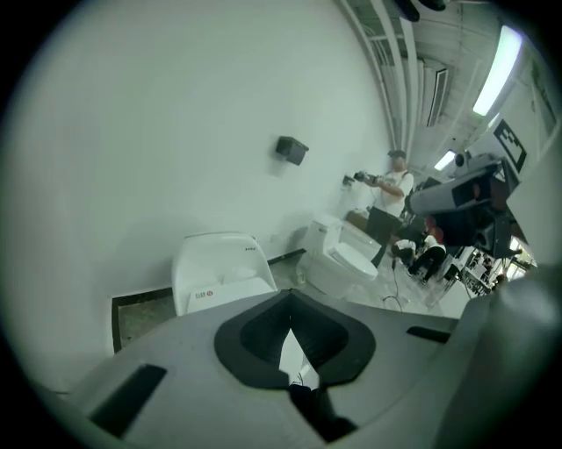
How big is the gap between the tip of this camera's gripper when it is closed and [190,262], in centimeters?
45.8

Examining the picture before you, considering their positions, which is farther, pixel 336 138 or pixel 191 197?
pixel 336 138

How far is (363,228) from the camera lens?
2.112 metres

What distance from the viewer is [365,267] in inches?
39.74

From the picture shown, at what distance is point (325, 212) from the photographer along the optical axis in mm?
1633

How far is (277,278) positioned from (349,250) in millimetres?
730

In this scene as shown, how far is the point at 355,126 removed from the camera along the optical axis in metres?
1.141

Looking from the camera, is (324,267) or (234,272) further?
(324,267)

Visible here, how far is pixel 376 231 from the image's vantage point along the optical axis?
176.7 centimetres

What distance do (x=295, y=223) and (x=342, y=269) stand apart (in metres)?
0.597

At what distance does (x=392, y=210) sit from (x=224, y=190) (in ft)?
6.569

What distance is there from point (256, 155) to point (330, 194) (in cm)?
106.9

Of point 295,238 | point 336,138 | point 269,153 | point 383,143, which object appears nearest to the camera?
point 269,153

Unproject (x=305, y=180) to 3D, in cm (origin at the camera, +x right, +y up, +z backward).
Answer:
(16.0, 37.0, -104.8)

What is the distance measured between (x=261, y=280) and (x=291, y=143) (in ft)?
2.409

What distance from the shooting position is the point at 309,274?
126.7 cm

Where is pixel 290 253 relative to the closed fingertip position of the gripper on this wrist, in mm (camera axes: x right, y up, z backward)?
(46, -281, -1413)

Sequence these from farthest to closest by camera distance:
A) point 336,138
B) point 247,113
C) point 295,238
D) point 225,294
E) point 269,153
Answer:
point 295,238
point 336,138
point 269,153
point 247,113
point 225,294

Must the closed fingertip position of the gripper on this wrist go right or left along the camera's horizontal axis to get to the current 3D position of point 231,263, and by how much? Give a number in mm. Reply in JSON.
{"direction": "left", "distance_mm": 237}

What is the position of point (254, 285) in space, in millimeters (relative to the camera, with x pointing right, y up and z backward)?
(-137, -265, -545)

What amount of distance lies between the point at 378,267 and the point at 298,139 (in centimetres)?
244.2

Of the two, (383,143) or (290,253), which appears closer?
(290,253)

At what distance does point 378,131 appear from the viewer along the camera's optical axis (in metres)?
1.632

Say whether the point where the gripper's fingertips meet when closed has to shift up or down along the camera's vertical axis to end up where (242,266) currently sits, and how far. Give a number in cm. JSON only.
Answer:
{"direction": "down", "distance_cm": 12.9}

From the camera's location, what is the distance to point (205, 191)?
578 millimetres

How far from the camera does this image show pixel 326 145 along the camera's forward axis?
3.264ft

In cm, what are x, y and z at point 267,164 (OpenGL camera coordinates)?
(-10.8, 36.2, -74.2)
